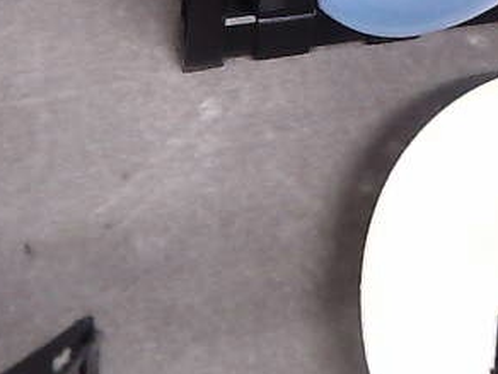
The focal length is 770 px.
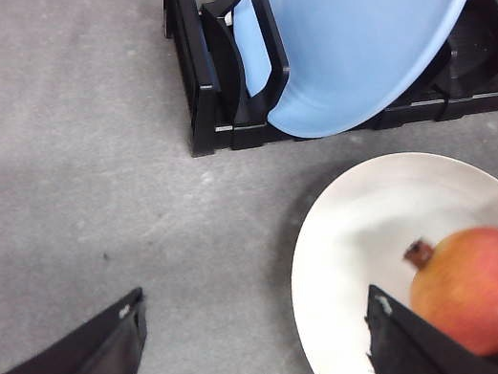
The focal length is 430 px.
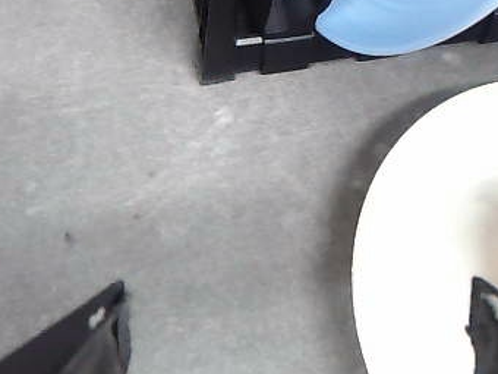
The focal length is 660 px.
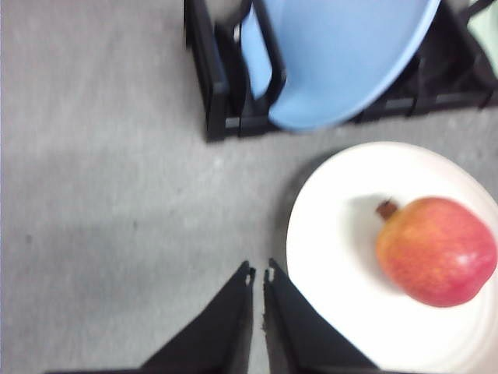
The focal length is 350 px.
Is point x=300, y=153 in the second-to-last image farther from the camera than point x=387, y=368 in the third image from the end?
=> Yes.
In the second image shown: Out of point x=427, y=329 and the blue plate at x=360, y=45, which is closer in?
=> Point x=427, y=329.
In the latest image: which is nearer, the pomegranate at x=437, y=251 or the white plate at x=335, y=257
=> The pomegranate.
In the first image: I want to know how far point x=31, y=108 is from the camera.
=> Around 301 mm.
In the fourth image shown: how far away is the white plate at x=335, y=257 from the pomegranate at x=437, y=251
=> Around 82 mm.
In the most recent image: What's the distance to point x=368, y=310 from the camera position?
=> Around 283 mm.
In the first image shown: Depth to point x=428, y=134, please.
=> Around 293 mm.
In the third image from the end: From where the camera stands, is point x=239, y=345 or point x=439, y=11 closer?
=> Point x=439, y=11.
